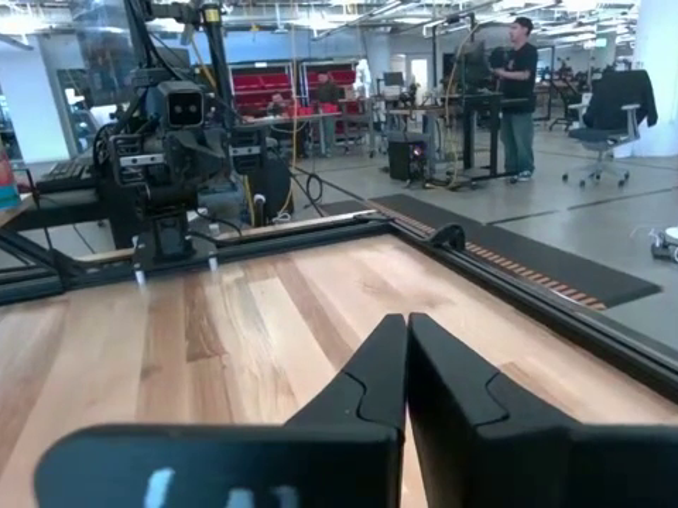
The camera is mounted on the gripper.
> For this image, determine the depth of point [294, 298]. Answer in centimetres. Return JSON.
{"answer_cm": 60.1}
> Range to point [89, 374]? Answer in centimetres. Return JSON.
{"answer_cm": 47.0}
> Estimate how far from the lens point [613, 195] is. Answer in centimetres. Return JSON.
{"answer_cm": 405.4}
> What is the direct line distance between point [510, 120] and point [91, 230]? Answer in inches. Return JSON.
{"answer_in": 168.9}
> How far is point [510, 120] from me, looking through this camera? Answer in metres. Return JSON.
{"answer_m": 4.495}
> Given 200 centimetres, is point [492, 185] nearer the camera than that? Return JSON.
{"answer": false}
